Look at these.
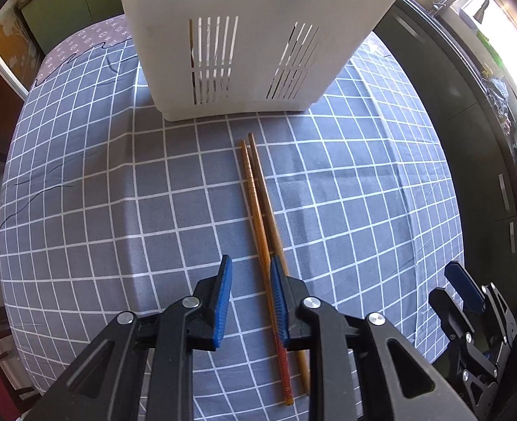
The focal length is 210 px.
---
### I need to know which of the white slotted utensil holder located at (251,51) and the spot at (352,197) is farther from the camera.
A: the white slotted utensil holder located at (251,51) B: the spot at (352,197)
B

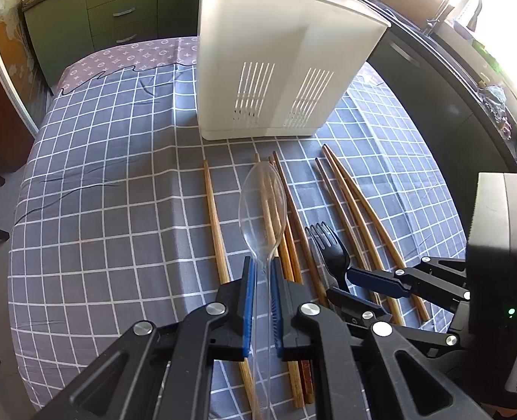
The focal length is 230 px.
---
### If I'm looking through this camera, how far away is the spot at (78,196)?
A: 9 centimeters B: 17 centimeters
B

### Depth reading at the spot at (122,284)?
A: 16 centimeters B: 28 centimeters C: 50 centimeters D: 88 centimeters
A

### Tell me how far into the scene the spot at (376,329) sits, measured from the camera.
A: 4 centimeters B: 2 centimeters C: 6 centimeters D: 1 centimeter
C

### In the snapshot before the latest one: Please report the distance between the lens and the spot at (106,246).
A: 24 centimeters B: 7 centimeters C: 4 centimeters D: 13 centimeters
D

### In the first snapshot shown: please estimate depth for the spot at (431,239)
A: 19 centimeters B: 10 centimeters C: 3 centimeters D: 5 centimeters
A

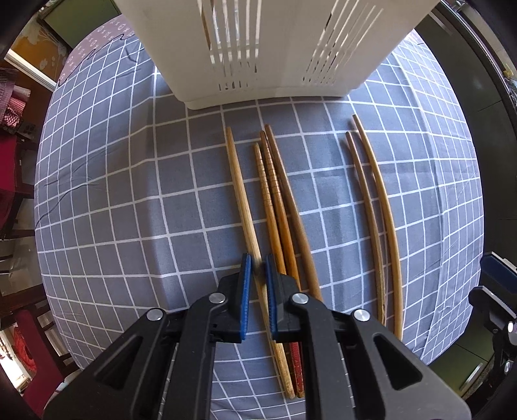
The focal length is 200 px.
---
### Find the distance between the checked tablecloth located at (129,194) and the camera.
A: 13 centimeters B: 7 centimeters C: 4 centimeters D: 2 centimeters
A

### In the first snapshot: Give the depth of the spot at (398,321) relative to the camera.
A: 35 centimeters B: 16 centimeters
B

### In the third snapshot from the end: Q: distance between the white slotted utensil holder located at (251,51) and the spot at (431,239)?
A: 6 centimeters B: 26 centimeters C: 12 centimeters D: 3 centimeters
B

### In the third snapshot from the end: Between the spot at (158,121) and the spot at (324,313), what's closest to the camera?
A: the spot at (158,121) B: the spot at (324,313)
B

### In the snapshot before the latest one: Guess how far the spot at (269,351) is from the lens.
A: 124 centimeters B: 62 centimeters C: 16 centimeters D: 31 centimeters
C

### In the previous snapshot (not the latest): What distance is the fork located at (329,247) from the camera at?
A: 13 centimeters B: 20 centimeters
B

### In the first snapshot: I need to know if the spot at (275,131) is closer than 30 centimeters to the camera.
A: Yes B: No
A

